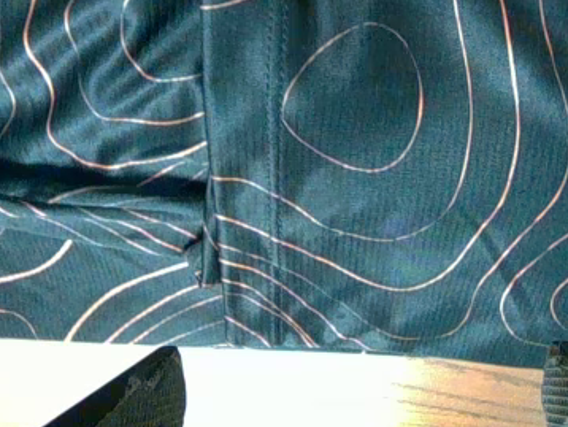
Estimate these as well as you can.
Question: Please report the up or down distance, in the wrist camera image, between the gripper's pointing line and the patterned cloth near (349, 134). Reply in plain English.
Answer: Move 23 millimetres up.

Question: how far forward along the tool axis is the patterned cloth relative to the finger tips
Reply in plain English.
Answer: Approximately 82 millimetres.

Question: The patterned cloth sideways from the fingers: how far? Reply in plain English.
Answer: About 4 millimetres to the left, I think.

